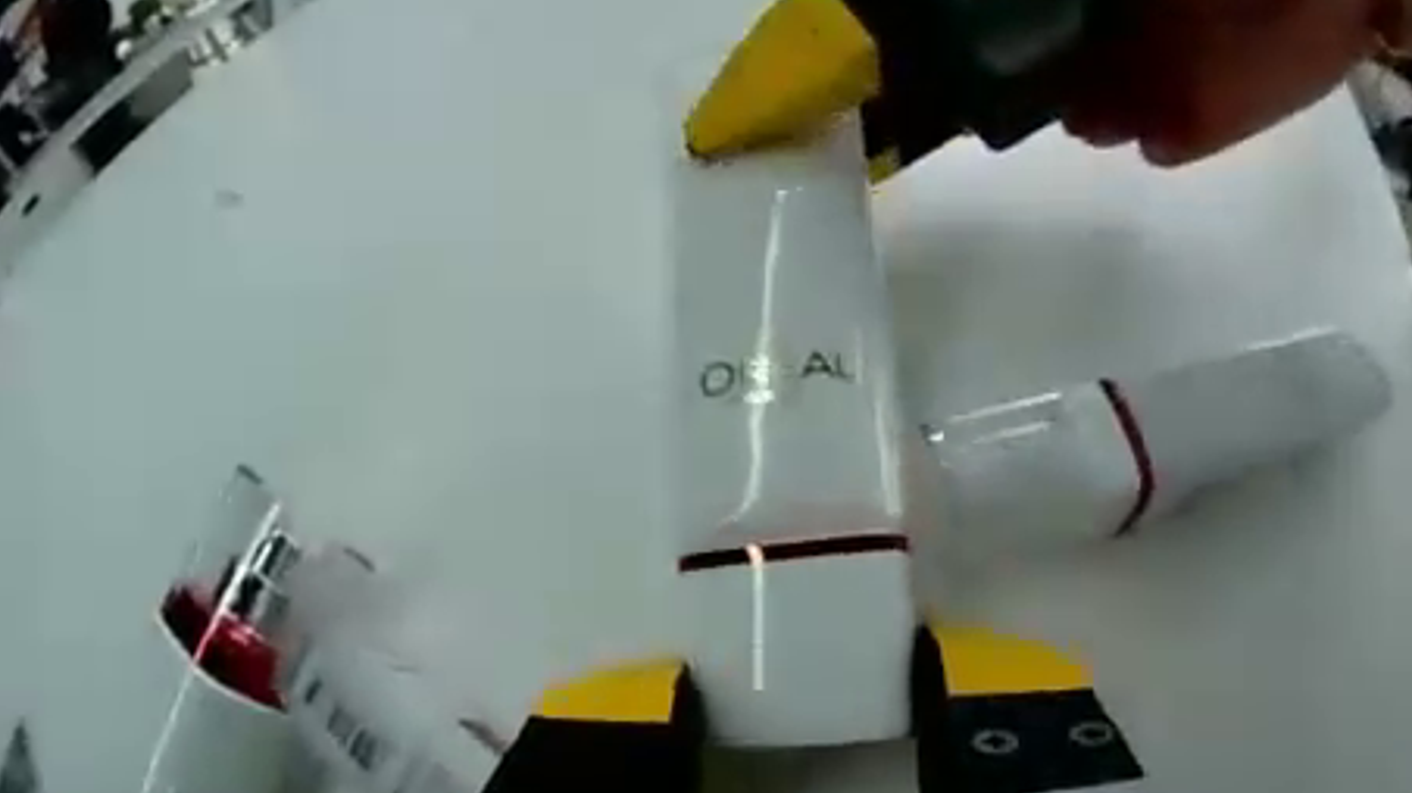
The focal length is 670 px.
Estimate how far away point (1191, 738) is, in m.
0.100
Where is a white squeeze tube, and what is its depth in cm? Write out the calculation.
Location: (788, 479)
Edges: (674, 444), (898, 427)
Apparent size = √((898 - 674)² + (444 - 427)²) = 225 px
Actual size ≈ 4.0 cm
Distance from the camera = focal length · actual size / apparent size = 670 · 4.0 / 225 = 11.9 cm
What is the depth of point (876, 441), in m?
0.114
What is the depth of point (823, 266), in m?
0.128
